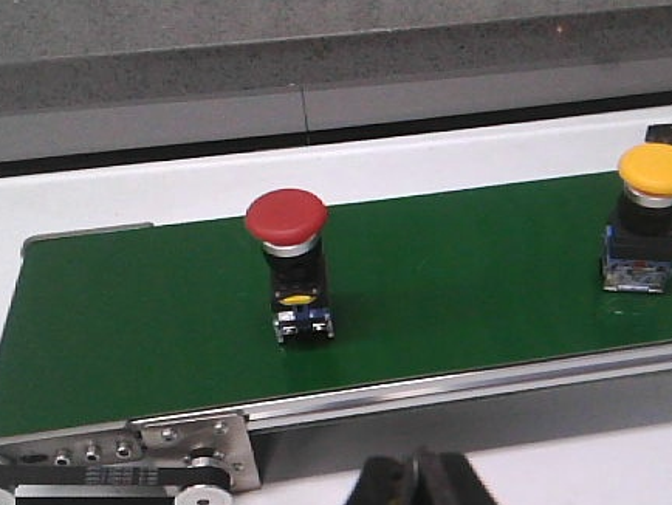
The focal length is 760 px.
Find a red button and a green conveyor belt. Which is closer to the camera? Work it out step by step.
Red button: at (288, 217), depth ~ 34.5 cm
Green conveyor belt: at (137, 322), depth ~ 41.2 cm
Depths: 34.5 < 41.2
Answer: red button
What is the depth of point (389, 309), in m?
0.41
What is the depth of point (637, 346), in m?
0.39
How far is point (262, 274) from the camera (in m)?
0.43
